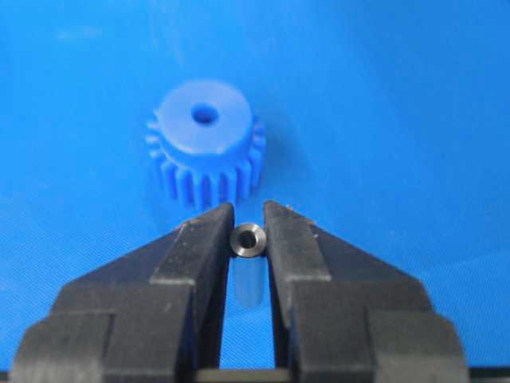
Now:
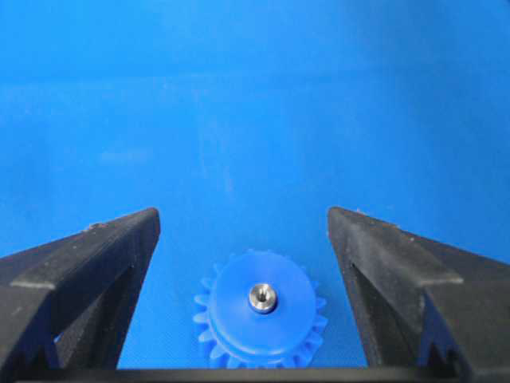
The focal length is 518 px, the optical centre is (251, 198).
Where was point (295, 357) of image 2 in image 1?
[236, 165]
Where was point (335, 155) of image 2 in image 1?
[275, 29]
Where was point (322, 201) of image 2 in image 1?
[263, 65]
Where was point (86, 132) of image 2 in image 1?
[46, 21]
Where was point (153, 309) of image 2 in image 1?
[113, 152]
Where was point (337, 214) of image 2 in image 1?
moved
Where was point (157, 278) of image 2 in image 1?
[116, 128]
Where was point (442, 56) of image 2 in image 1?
out of view
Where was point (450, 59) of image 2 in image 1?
out of view
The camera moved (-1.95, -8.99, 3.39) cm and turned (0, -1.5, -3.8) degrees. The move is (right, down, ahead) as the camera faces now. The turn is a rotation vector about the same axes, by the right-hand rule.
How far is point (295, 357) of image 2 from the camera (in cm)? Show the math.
In image 1: (236, 165)
Lens distortion: small
With the camera's turn undone = (236, 165) rotated by (0, 1.5, 3.8) degrees = (252, 165)
Shift in y = 165 - 357 = -192 px
Pixels from centre = 165 - 198 = -33 px
Depth = (focal length * move down - pixels from centre * move ahead) / shift = (518 * (-8.99) - (-33) * 3.39) / (-192) = (-4656.82 - (-111.87)) / (-192) = -4544.95 / (-192) = 23.7 cm
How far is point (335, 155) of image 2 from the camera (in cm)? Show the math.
In image 1: (275, 29)
Lens distortion: small
With the camera's turn undone = (275, 29) rotated by (0, 1.5, 3.8) degrees = (300, 31)
Shift in y = 31 - 155 = -124 px
Pixels from centre = 31 - 198 = -167 px
Depth = (focal length * move down - pixels from centre * move ahead) / shift = (518 * (-8.99) - (-167) * 3.39) / (-124) = (-4656.82 - (-566.13)) / (-124) = -4090.69 / (-124) = 33.0 cm
